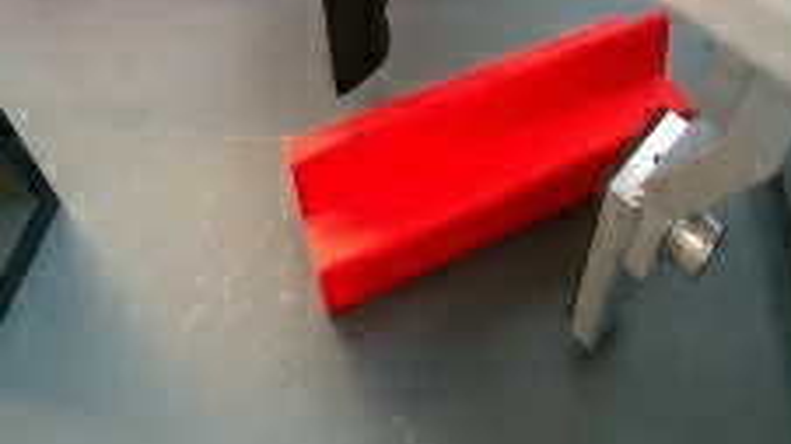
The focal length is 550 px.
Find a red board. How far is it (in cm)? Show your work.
Pixel: (393, 194)
Edge pixels: (308, 228), (674, 88)
Apparent span = √((674 − 308)² + (228 − 88)²) = 392 px
Real span ≈ 9.9 cm
Distance from the camera = focal length × real span / apparent span = 550 × 9.9 / 392 = 13.9 cm
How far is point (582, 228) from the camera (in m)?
0.152
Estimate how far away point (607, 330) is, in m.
0.133
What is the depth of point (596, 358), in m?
0.134
